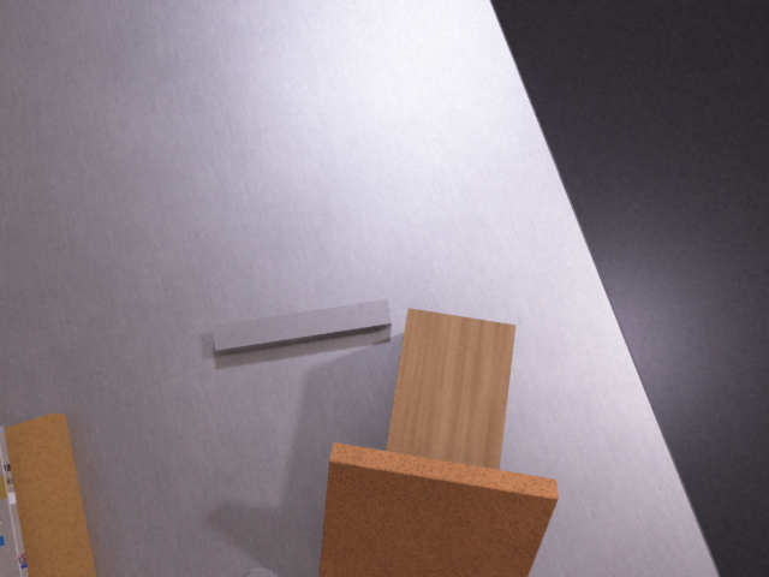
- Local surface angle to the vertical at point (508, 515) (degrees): 43°
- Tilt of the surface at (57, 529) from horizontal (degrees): 0°
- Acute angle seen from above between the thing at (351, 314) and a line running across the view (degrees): 9°
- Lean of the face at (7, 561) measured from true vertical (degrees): 80°
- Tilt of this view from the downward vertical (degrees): 14°
